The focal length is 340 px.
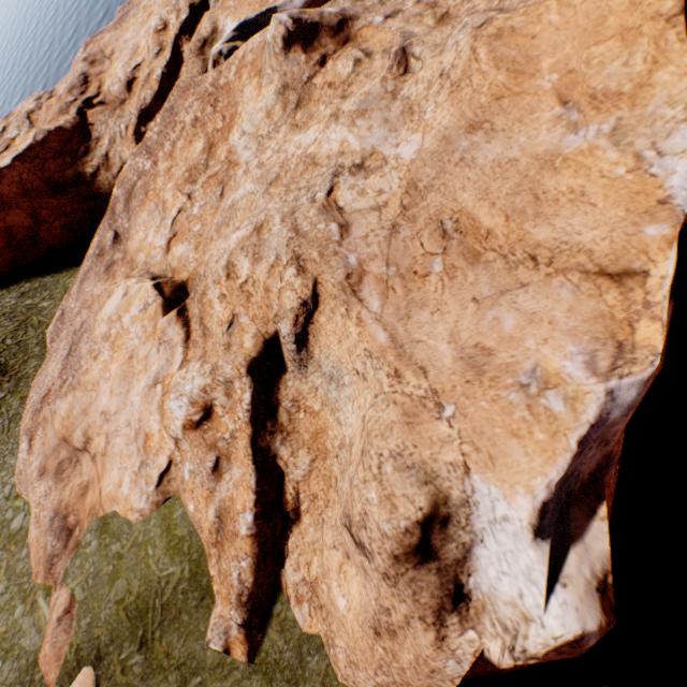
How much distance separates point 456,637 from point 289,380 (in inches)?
412

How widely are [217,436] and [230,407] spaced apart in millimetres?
1502

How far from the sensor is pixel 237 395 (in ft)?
49.7

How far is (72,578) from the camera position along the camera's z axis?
16.5 meters

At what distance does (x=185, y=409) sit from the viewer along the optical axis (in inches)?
626

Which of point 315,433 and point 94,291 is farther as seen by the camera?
point 94,291

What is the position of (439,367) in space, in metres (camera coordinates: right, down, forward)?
(3.07, 0.77, 10.99)

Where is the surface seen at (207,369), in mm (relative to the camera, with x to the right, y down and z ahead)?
(-6266, 1214, 15852)

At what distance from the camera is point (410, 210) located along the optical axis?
14828 mm

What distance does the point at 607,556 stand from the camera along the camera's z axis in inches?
341

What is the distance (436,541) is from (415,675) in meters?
4.44

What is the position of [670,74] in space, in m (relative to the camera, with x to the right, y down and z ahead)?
(10.72, -8.82, 11.27)

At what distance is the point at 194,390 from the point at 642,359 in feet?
54.0

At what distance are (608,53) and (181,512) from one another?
1001 inches

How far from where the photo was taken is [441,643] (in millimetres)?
10086

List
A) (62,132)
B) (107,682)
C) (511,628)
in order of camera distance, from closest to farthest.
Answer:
1. (511,628)
2. (107,682)
3. (62,132)

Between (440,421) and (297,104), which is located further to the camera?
(297,104)

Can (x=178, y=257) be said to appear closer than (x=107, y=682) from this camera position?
No

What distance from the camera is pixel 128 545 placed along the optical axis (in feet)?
53.9

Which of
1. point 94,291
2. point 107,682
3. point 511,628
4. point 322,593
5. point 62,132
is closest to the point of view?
point 511,628

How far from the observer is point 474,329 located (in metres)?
11.7

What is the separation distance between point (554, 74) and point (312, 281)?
39.2ft

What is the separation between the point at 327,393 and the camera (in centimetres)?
1435
